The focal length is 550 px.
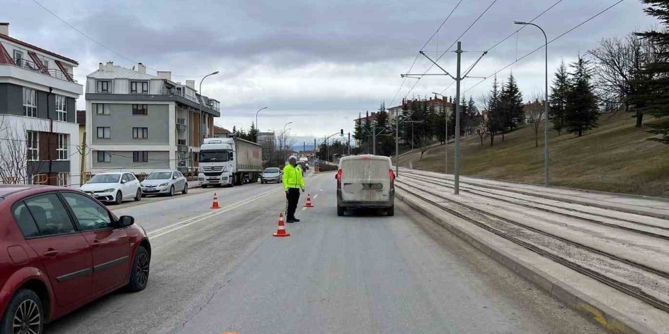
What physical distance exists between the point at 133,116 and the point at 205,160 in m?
26.4

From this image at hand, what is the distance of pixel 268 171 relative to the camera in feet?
176

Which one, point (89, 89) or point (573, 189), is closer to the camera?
point (573, 189)

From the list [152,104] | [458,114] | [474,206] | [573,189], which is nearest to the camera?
[474,206]

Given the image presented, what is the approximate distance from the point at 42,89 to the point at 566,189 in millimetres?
34949

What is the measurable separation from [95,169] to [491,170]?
44.6m

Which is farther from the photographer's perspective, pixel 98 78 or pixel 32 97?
pixel 98 78

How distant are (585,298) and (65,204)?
5.72m

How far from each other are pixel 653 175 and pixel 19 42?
40265mm

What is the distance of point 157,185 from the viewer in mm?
30636

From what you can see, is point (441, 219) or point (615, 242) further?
point (441, 219)

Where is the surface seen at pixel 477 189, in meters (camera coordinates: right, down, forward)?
(8.69, 1.34, 33.58)

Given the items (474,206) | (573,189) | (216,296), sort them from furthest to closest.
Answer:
(573,189), (474,206), (216,296)

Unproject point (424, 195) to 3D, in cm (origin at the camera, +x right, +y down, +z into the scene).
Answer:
(440, 138, 2709)

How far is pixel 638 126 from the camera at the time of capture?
56.9m

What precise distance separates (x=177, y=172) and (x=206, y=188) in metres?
9.88

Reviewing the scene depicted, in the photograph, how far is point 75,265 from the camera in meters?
5.29

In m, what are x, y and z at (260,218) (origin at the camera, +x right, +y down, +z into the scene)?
(-2.27, 1.59, 16.87)

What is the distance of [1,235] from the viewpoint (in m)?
4.44

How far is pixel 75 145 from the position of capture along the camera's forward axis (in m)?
41.5

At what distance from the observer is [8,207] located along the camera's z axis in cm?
470

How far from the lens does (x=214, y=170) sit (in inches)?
1638

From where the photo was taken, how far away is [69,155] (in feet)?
134
